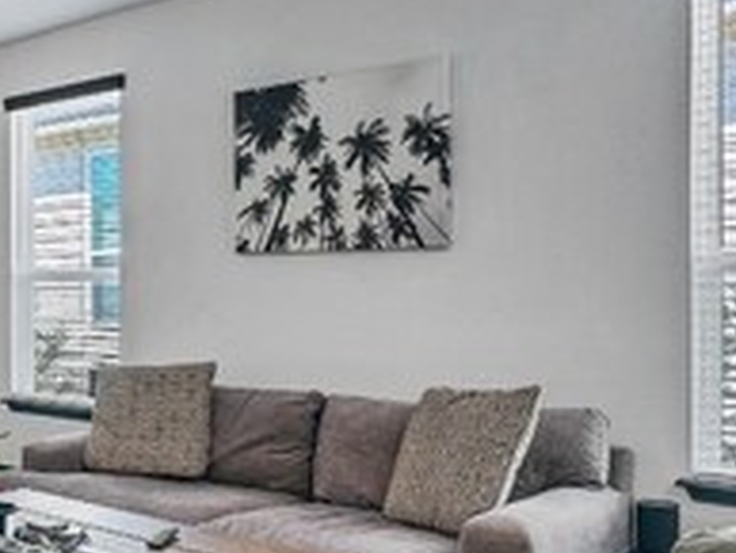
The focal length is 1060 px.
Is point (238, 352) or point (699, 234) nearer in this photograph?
point (699, 234)

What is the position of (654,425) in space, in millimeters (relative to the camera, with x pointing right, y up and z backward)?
(890, -502, -4022)

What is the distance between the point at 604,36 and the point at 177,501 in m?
2.18

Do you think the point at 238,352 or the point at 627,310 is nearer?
the point at 627,310

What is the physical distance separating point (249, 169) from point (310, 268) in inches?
20.8

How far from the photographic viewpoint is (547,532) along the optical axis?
3224mm

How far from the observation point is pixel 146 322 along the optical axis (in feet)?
16.9

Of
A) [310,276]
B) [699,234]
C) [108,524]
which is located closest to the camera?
[108,524]

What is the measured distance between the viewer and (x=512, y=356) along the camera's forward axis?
4.25 meters

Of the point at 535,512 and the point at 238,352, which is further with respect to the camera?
the point at 238,352

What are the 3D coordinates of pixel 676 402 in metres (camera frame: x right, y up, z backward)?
(0.95, -0.42, -3.99)

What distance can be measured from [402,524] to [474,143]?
149 centimetres

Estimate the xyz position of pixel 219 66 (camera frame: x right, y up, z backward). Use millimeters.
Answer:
(-686, 965, -4908)

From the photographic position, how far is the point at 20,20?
17.0ft

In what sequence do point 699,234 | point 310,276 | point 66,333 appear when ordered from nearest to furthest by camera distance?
point 699,234
point 310,276
point 66,333

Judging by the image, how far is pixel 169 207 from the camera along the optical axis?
5054 mm

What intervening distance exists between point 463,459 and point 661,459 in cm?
76

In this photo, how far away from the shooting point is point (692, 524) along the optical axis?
3928 millimetres

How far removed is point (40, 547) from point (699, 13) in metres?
2.76

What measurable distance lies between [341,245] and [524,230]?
2.42 ft

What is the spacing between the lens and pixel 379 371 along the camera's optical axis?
4522 mm

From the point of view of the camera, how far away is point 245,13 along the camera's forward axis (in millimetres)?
4827

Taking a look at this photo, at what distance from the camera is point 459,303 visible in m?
4.34
